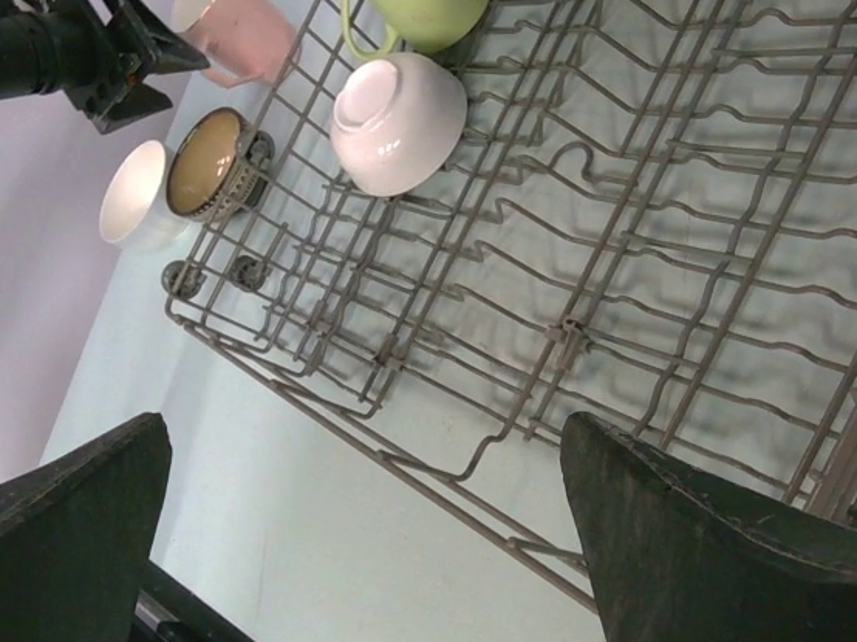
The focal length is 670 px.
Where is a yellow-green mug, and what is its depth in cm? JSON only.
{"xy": [429, 5], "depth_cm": 48.7}
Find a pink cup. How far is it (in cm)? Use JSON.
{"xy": [229, 20], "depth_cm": 61.2}
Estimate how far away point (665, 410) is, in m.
0.338
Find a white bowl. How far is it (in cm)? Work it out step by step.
Pixel: (401, 101)
Edges: (346, 170), (446, 71)
Apparent size = √((446 − 346)² + (170 − 71)²) = 141 px
Actual size ≈ 10.1 cm
Depth = focal length × actual size ÷ apparent size = 670 × 10.1 ÷ 141 = 48.0 cm
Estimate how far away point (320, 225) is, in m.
0.573
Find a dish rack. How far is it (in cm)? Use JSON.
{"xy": [675, 259], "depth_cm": 35.9}
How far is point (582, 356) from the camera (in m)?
0.378
